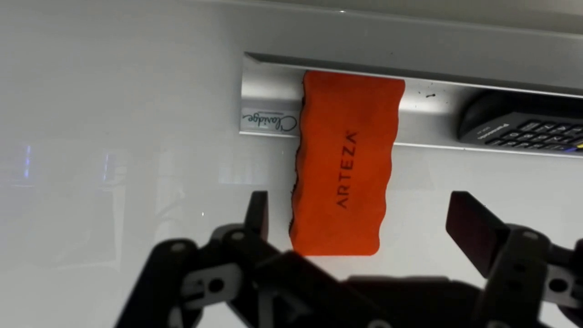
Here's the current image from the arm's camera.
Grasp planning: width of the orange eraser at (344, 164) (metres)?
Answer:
approximately 0.06 metres
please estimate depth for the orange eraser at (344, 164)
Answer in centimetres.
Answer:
approximately 19 centimetres
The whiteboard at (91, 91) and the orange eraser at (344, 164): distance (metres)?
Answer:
approximately 0.17 metres
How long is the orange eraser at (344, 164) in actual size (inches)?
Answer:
approximately 4 inches
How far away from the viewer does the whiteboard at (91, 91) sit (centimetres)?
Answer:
approximately 22 centimetres
